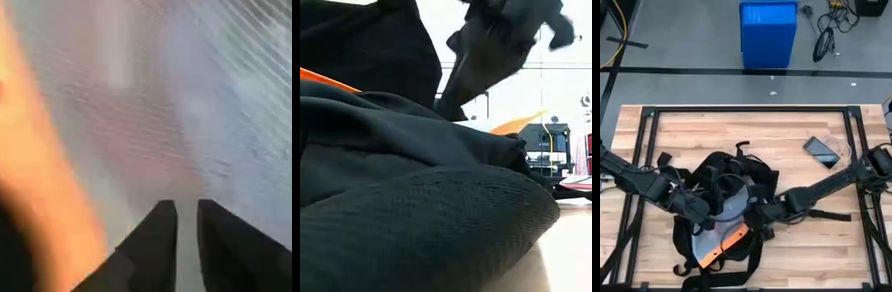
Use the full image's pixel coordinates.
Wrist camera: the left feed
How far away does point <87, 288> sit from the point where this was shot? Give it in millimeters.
About 60 millimeters.
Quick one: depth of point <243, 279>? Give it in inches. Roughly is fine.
About 3 inches.
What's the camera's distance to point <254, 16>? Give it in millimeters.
About 145 millimeters.
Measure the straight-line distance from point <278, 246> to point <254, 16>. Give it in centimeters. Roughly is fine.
About 10 centimeters.
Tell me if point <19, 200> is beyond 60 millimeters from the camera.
Yes.
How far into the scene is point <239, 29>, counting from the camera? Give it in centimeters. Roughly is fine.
About 15 centimeters.
